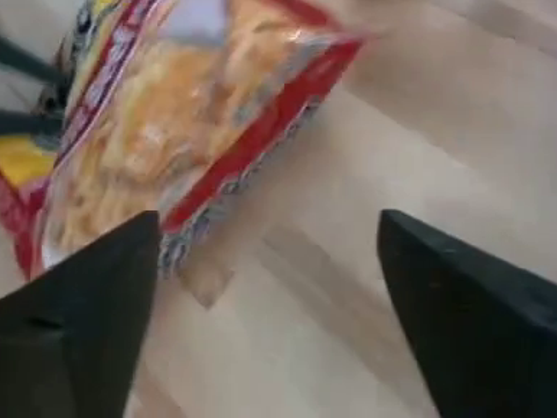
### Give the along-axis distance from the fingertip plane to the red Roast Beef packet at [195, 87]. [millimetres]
32 mm more.

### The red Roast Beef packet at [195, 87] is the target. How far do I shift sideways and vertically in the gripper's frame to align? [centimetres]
It's 2.1 cm left and 2.8 cm up in the gripper's frame.

